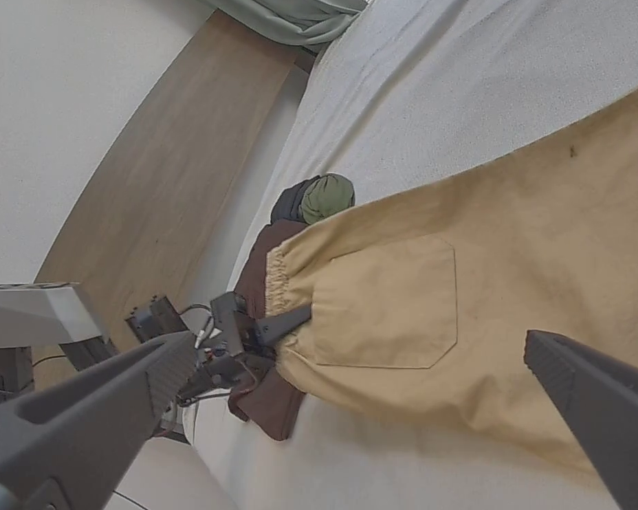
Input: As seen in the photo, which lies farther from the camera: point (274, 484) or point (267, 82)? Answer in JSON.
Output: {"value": "point (267, 82)"}
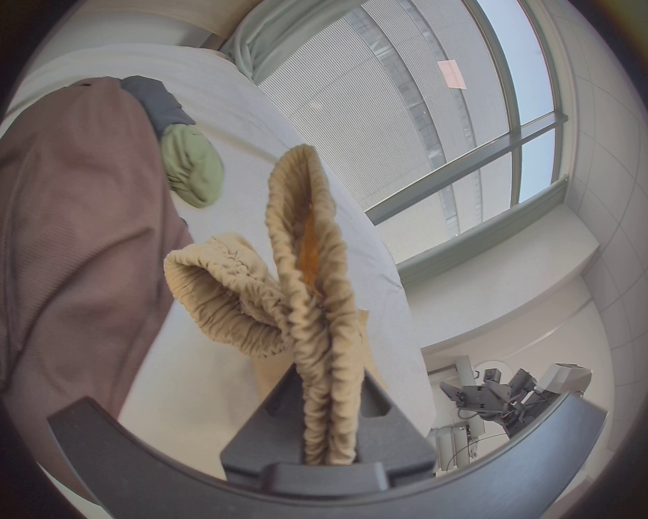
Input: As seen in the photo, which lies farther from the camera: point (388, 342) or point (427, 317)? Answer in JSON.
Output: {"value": "point (427, 317)"}
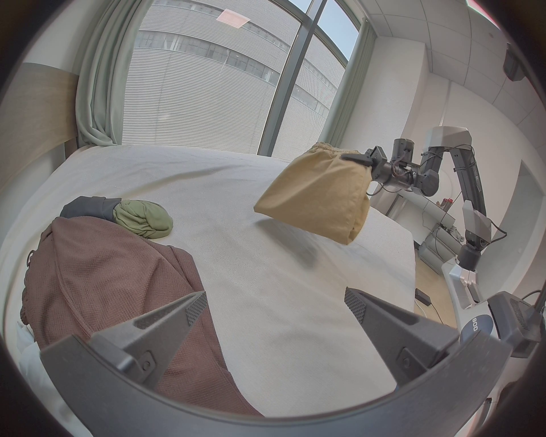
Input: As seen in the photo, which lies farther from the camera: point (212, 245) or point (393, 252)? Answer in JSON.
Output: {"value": "point (393, 252)"}
